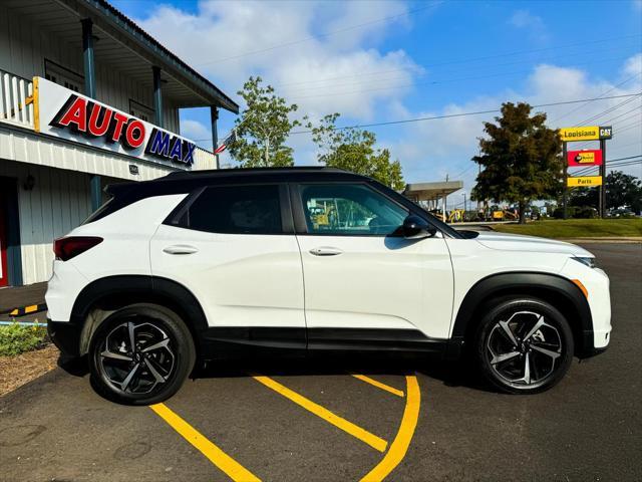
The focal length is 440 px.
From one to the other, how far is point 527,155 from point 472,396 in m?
32.4

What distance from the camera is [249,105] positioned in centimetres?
2311

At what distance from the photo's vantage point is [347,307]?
3.48 metres

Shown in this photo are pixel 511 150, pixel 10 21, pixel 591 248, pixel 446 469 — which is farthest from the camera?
pixel 511 150

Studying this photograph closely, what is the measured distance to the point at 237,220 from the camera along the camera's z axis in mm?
3631

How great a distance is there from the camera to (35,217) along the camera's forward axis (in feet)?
33.9

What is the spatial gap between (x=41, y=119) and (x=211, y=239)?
6.56 meters

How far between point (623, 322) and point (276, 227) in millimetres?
5265

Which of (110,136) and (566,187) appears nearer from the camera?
(110,136)

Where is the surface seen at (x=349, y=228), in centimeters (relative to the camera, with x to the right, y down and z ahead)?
(23, -10, 358)

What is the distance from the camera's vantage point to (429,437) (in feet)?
10.0

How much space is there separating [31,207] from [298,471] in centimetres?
1020

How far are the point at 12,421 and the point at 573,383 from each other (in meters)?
4.62

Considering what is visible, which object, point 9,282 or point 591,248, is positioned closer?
point 9,282

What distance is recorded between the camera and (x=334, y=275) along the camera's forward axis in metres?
3.46

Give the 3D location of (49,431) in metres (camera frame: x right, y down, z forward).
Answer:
(-1.97, 1.38, 3.22)

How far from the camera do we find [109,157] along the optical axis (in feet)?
33.3

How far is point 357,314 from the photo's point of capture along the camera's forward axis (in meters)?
3.49

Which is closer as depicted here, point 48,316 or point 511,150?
point 48,316

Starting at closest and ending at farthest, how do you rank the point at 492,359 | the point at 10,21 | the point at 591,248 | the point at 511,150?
the point at 492,359 < the point at 10,21 < the point at 591,248 < the point at 511,150

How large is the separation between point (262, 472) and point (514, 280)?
2303 millimetres

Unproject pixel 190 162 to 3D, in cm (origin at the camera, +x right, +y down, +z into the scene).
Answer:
(-413, -248, 1395)

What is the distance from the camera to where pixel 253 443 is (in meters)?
3.02
